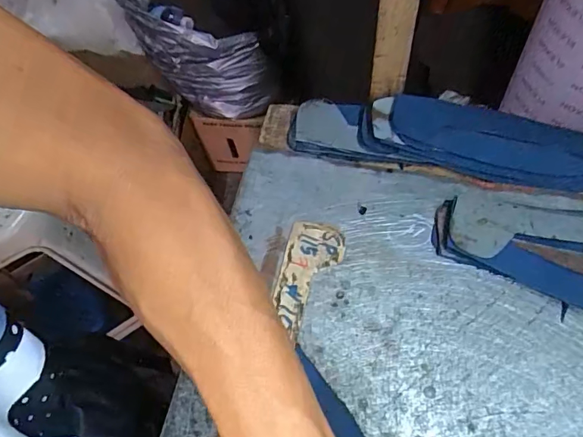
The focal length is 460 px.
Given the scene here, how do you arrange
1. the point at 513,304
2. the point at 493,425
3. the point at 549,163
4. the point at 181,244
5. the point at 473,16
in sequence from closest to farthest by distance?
the point at 181,244 → the point at 493,425 → the point at 513,304 → the point at 549,163 → the point at 473,16

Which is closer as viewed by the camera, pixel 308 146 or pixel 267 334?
pixel 267 334

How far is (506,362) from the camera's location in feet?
1.299

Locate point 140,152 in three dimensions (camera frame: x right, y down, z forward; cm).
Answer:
(-7.4, -3.3, 22.3)

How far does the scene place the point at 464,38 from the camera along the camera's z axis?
126.8cm

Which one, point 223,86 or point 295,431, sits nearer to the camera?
point 295,431

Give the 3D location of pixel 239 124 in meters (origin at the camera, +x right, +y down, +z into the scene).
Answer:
(-0.161, -0.291, 1.396)

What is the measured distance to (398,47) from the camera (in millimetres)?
464

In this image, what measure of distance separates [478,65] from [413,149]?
1033mm

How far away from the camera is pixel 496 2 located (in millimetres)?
1120

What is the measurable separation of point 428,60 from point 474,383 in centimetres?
120.1

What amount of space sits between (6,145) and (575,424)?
0.436 m

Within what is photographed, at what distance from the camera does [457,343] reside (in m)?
0.405

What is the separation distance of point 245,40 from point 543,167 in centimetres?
91.8

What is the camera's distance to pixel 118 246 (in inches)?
8.68

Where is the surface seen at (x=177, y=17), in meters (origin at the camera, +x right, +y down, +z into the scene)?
(-0.285, -0.503, 1.131)

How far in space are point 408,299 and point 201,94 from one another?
3.545ft

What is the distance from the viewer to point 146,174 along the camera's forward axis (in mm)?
221

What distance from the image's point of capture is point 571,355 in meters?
0.396

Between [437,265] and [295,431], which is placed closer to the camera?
[295,431]

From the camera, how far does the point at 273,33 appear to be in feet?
4.047

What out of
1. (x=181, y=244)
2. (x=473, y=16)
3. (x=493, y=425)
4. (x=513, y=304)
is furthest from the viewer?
(x=473, y=16)

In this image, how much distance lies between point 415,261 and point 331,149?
153 mm
